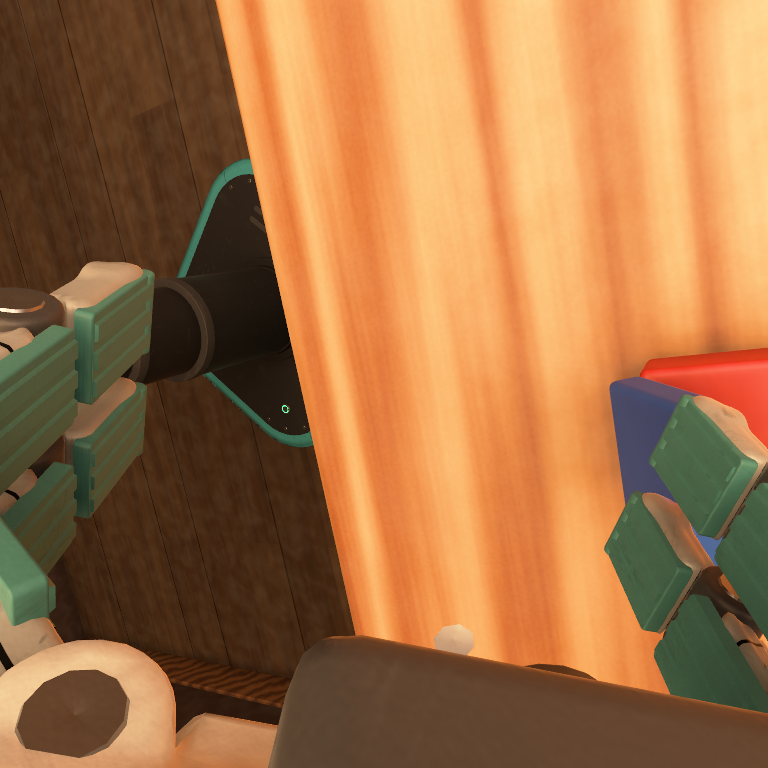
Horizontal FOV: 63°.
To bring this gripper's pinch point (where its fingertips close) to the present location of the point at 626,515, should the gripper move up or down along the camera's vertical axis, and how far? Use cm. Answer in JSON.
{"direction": "down", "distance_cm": 2.4}

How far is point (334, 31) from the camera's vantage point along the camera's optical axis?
298mm

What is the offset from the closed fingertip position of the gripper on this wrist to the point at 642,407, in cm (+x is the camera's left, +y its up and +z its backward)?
(-8.5, 0.1, -6.5)

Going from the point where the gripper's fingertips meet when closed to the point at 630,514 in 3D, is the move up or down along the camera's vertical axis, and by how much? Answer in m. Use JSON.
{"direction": "down", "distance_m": 0.023}

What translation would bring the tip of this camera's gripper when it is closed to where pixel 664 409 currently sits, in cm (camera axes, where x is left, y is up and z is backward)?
(-8.5, 0.1, -4.9)

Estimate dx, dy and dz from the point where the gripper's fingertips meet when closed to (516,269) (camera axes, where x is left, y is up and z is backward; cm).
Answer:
(-5.6, 6.1, -13.3)

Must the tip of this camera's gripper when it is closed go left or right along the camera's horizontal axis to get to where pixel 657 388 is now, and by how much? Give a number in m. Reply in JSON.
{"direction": "right", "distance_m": 0.090}

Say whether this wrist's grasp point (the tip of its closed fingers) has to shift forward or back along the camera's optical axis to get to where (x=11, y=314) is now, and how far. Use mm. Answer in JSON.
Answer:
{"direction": "back", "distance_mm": 48}

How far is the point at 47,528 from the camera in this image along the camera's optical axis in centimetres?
11.1

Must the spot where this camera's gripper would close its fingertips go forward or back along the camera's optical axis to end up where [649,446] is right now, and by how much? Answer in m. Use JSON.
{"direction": "forward", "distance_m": 0.066}

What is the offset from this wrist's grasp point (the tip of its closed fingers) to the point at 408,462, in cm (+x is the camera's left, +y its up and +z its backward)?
(-0.9, -3.3, -18.6)

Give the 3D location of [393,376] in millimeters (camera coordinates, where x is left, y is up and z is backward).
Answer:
(-5, 4, -327)

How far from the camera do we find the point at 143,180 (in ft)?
5.030

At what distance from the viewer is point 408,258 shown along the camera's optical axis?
0.307 m

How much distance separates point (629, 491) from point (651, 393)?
0.159ft

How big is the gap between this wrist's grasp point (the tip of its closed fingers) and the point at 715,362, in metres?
0.146

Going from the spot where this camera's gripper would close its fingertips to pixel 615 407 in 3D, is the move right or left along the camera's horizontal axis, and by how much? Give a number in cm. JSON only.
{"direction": "right", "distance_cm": 8.4}

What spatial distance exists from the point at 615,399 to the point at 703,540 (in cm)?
6.0

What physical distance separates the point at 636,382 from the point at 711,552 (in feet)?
0.209

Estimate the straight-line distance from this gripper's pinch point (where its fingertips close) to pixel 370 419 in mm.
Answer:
192
